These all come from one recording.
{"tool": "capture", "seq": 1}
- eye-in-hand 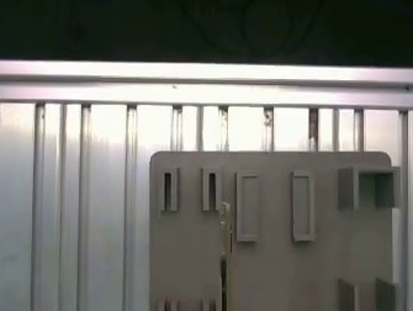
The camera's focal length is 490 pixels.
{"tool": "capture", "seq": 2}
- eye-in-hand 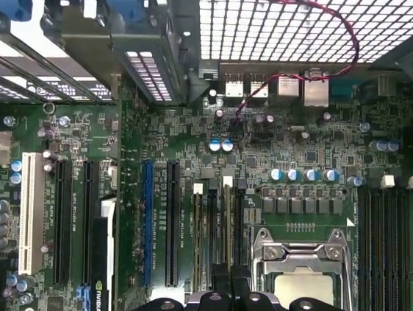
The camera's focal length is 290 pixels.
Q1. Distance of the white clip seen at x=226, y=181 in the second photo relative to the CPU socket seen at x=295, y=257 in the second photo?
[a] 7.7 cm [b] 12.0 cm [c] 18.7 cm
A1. [a] 7.7 cm

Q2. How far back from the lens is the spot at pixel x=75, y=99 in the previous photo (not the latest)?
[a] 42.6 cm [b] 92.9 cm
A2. [a] 42.6 cm

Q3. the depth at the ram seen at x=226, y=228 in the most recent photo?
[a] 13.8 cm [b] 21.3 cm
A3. [b] 21.3 cm

